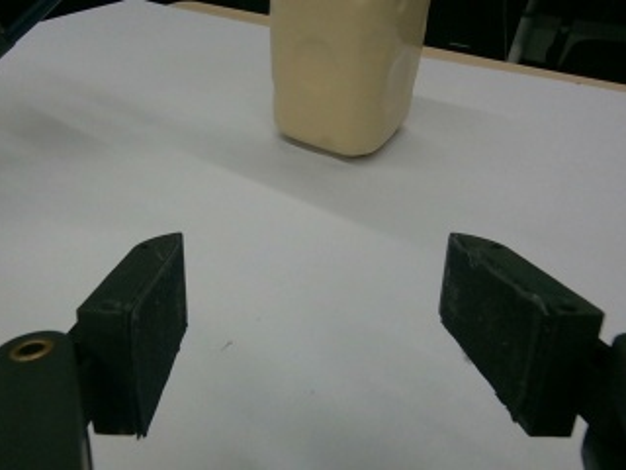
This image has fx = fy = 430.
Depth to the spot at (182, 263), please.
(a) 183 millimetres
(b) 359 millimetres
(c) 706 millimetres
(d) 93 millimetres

(d) 93 millimetres

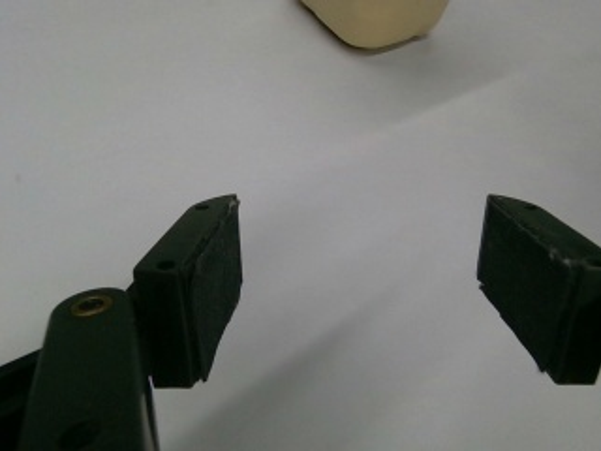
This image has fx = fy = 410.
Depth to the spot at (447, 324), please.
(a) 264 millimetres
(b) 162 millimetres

(b) 162 millimetres

